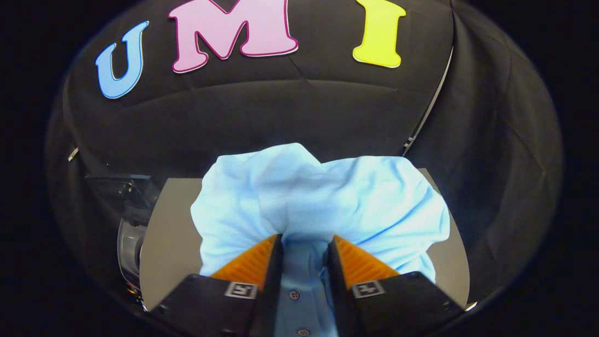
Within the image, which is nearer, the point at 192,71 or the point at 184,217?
the point at 184,217

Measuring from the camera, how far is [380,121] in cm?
55.8

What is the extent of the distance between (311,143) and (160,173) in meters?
0.709

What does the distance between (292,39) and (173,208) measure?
479 millimetres

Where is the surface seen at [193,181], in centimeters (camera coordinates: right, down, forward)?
(-15.6, 2.2, 23.0)

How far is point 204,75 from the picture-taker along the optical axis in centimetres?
38.3

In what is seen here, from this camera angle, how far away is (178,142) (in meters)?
0.544

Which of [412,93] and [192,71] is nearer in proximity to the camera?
[192,71]

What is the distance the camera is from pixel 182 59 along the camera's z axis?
0.324m

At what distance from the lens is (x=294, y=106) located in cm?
49.8

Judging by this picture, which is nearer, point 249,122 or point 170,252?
point 170,252

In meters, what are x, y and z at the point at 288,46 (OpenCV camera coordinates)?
(-0.033, -0.353, 0.352)

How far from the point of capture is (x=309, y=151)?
25.16 inches

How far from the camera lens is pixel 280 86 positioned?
0.445 meters

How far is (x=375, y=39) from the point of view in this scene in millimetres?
328

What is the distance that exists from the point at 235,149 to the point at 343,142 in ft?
1.259

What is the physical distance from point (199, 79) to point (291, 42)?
0.278 metres
